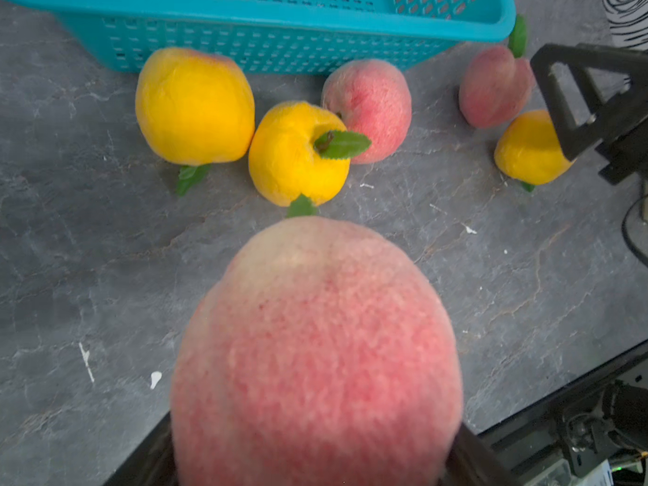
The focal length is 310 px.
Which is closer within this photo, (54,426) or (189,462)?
(189,462)

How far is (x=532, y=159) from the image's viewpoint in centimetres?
34.0

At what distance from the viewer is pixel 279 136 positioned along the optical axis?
207 mm

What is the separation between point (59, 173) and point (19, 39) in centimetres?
9.4

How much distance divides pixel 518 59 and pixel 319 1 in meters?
0.207

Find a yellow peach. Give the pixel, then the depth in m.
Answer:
(531,155), 0.339 m

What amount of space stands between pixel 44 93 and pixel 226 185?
0.136 m

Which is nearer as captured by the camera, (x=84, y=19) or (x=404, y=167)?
(x=84, y=19)

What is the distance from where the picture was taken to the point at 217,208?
248 millimetres

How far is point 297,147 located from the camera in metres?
0.210

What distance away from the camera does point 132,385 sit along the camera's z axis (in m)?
0.212

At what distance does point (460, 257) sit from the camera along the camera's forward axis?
347 mm

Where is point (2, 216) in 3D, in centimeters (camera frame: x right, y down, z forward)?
(-20.9, -1.6, 19.1)

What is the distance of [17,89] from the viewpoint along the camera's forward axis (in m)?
0.201

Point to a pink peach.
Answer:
[316,363]

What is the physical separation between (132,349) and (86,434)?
5.3 cm

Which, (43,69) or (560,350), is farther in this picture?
(560,350)

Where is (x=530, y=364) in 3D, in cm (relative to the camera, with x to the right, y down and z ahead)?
(23.0, 12.6, 37.1)

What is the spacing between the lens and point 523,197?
0.401m
